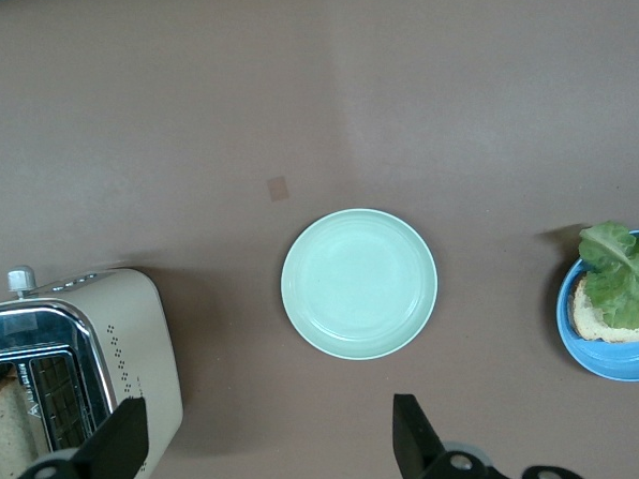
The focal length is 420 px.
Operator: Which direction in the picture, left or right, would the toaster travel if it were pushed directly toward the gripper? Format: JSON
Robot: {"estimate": "right"}
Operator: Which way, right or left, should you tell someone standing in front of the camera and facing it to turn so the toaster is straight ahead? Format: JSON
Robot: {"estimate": "right"}
